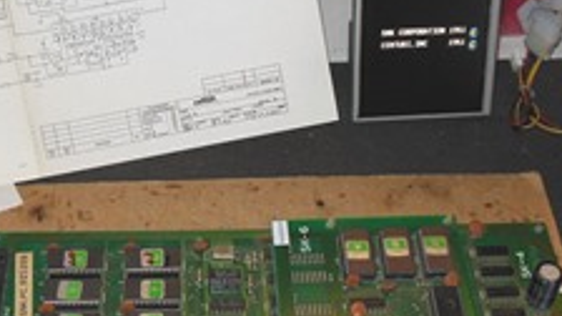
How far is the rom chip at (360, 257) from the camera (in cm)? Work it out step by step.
Edges: (356, 229), (361, 279)
True size ≈ 3.0 cm
Apparent size = √((361 − 356)² + (279 − 229)²) = 50 px
Focal length ≈ 810 px
Distance = focal length × true size ÷ apparent size = 810 × 3.0 ÷ 50 = 48.6 cm
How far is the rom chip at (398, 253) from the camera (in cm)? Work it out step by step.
Edges: (394, 229), (400, 278)
True size ≈ 2.9 cm
Apparent size = √((400 − 394)² + (278 − 229)²) = 49 px
Distance = focal length × true size ÷ apparent size = 810 × 2.9 ÷ 49 = 47.9 cm
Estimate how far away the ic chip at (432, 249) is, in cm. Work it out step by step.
Edges: (433, 227), (438, 276)
True size ≈ 2.9 cm
Apparent size = √((438 − 433)² + (276 − 227)²) = 49 px
Distance = focal length × true size ÷ apparent size = 810 × 2.9 ÷ 49 = 47.9 cm
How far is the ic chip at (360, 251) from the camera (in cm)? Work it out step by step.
Edges: (356, 229), (361, 279)
True size ≈ 3.0 cm
Apparent size = √((361 − 356)² + (279 − 229)²) = 50 px
Distance = focal length × true size ÷ apparent size = 810 × 3.0 ÷ 50 = 48.6 cm
